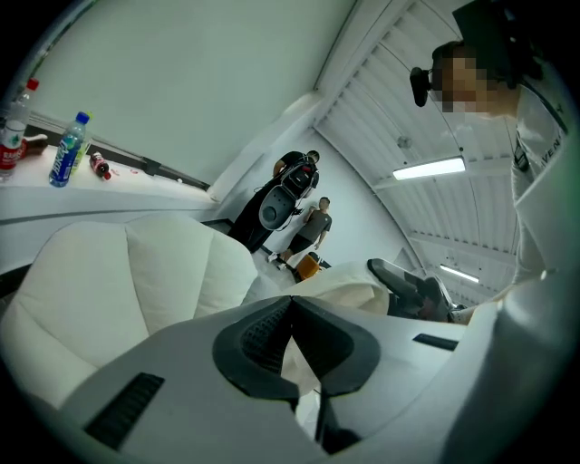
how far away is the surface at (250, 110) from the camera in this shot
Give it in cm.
It's roughly 107.8 centimeters from the lens.
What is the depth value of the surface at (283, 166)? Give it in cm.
Roughly 155.3 centimeters.
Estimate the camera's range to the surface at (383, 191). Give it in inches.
126.5 inches, roughly.
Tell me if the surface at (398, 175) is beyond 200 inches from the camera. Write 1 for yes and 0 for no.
0
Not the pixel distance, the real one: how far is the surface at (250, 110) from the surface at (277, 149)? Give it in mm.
Somewhere around 1076 millimeters.
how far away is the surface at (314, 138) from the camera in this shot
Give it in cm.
It's roughly 290.9 centimeters from the lens.
